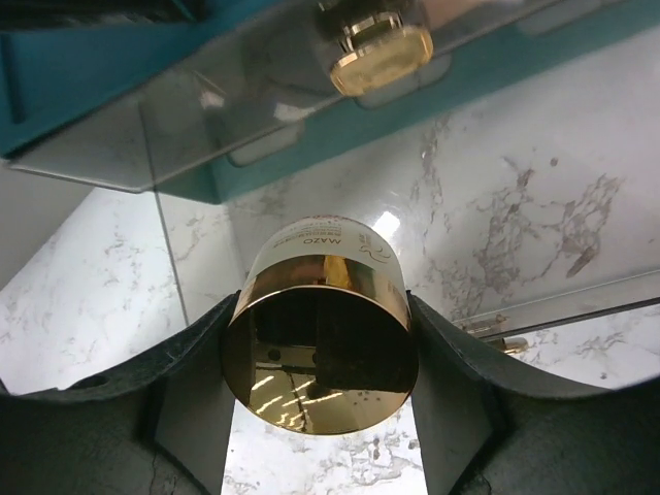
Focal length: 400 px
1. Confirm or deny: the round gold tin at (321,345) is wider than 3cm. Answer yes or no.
yes
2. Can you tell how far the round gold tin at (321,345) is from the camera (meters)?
0.108m
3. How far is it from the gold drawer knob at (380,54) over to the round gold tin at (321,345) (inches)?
4.1in
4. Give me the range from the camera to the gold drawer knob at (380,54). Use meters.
0.144m
